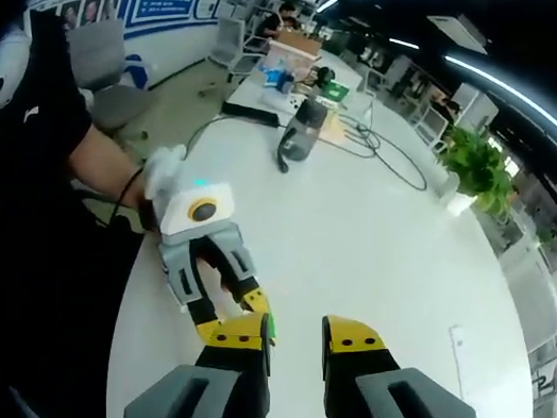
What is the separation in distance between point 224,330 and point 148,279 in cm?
20.8

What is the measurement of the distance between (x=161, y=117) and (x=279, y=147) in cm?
177.0

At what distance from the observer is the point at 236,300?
0.208 meters

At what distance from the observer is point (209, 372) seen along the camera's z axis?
2.22 inches

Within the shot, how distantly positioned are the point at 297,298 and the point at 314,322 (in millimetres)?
42

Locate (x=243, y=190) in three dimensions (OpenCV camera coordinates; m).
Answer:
(-0.061, -0.031, 0.392)

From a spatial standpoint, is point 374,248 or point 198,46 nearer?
point 374,248

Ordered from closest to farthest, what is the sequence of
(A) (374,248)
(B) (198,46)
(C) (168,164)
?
(C) (168,164)
(A) (374,248)
(B) (198,46)

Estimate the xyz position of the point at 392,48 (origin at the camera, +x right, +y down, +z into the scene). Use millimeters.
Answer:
(2555, -3815, 3798)

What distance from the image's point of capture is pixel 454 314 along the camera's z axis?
14.11 inches

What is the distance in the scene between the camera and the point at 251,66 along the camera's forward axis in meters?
2.127

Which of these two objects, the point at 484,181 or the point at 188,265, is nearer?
the point at 188,265

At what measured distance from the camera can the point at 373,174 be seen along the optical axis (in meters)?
0.622

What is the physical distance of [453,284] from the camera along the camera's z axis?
0.426 m

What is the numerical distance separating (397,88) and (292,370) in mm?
5777

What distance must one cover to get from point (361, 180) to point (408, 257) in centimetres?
24.2

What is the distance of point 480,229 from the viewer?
77.3cm

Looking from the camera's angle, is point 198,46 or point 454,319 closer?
point 454,319

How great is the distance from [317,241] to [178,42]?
10.026 ft

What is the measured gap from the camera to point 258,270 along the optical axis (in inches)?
11.90

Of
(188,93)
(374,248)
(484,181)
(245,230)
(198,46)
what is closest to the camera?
(245,230)

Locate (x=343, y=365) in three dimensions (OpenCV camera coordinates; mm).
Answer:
(22, 57, 65)

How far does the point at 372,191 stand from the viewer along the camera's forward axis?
21.71 inches
